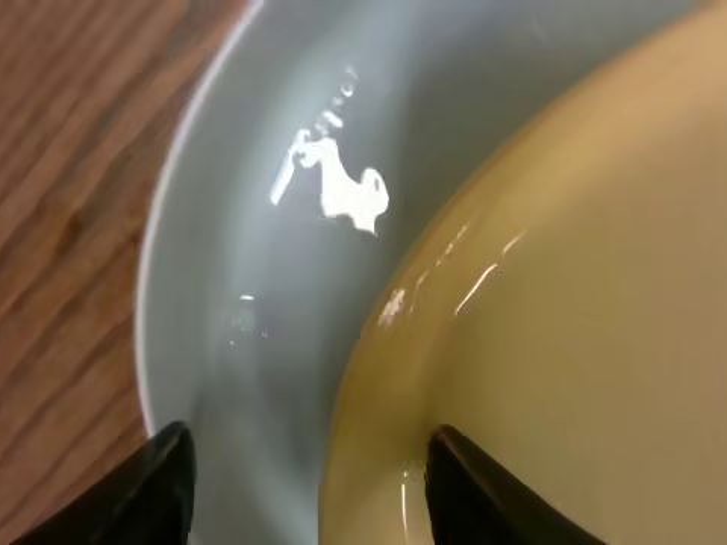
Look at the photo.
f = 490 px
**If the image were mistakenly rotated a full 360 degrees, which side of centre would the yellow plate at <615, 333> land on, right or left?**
right

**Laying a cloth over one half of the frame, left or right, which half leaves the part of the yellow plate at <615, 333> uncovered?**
left

